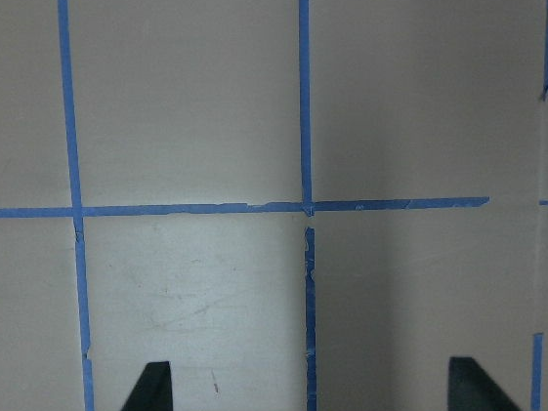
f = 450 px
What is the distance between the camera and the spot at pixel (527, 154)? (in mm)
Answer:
463
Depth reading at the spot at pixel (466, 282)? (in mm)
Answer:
476
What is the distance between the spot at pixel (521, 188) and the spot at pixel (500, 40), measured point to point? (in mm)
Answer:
151
